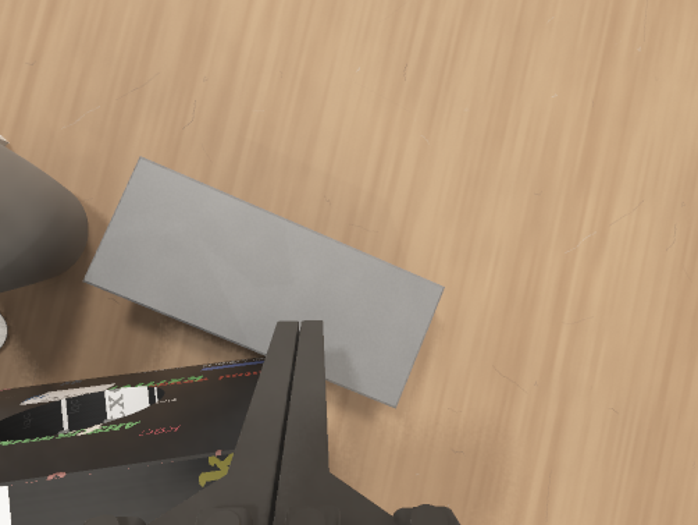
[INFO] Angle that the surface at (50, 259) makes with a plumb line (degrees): 8
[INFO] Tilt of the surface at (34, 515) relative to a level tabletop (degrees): 0
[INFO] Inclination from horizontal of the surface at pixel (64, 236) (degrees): 82
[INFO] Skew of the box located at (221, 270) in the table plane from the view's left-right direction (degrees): 23
